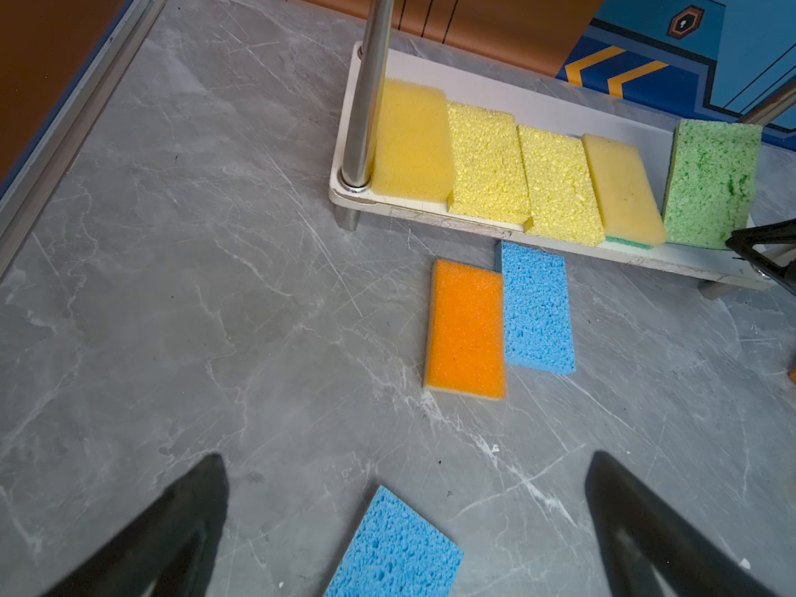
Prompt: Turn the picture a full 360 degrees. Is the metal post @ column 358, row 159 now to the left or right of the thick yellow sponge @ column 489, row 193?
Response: left

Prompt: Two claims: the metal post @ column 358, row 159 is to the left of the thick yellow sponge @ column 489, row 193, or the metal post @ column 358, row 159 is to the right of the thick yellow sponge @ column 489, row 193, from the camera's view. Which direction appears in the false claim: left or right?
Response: right

